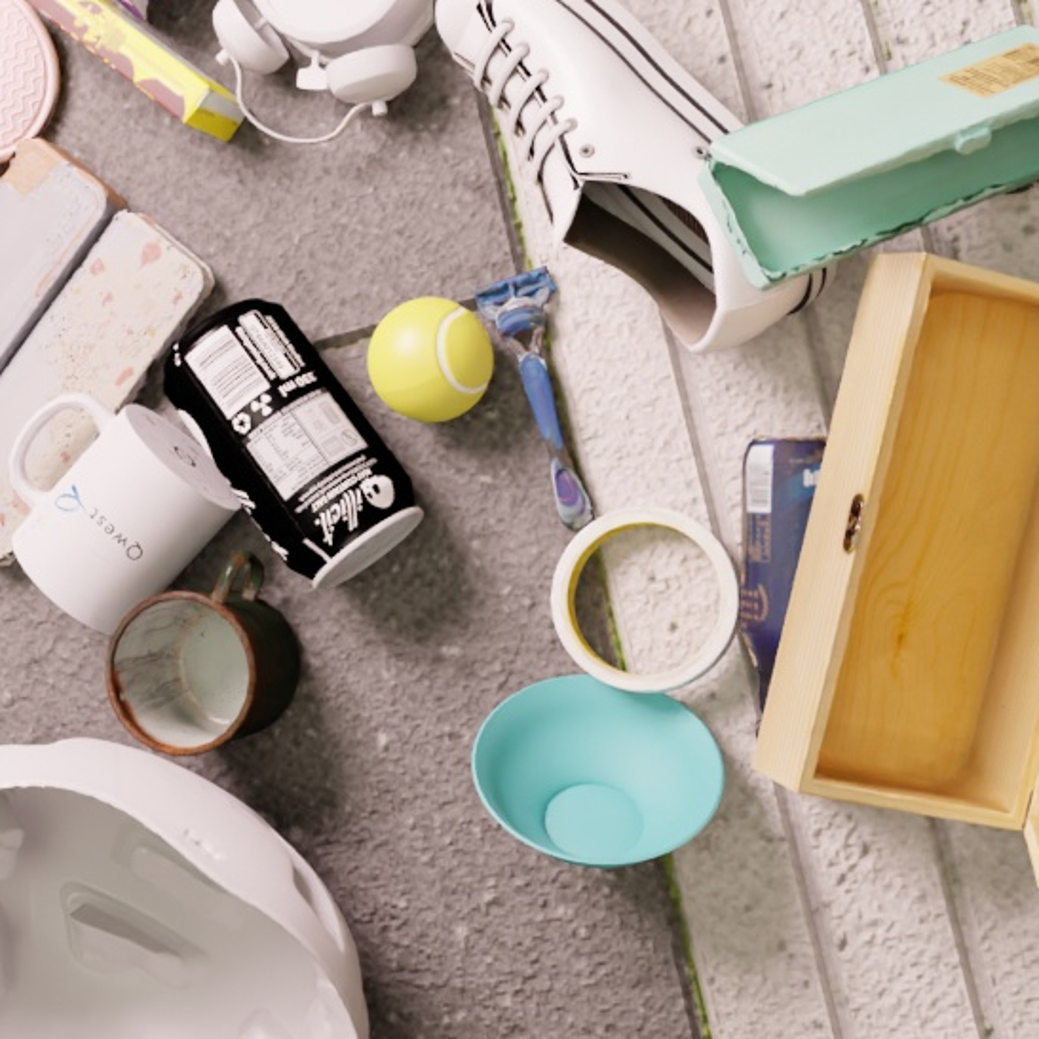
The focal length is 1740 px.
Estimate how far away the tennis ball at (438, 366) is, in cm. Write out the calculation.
Edge pixels: (366, 359), (495, 359)
Actual size ~ 6.8 cm
Size in pixels = 495 - 366 = 129 px
Distance = focal length * actual size / size in pixels = 1740 * 6.8 / 129 = 91.7 cm
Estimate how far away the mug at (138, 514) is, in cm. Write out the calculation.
Edge pixels: (178, 423), (30, 580)
Actual size ~ 11.9 cm
Size in pixels = sqrt((178 - 30)**2 + (580 - 423)**2) = 216 px
Distance = focal length * actual size / size in pixels = 1740 * 11.9 / 216 = 95.9 cm
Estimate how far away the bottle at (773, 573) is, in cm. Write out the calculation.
Edge pixels: (816, 436), (759, 710)
Actual size ~ 13.6 cm
Size in pixels = sqrt((816 - 759)**2 + (710 - 436)**2) = 280 px
Distance = focal length * actual size / size in pixels = 1740 * 13.6 / 280 = 84.5 cm
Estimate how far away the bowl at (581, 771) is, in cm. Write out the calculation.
Edge pixels: (470, 771), (725, 771)
Actual size ~ 12.7 cm
Size in pixels = 725 - 470 = 255 px
Distance = focal length * actual size / size in pixels = 1740 * 12.7 / 255 = 86.7 cm
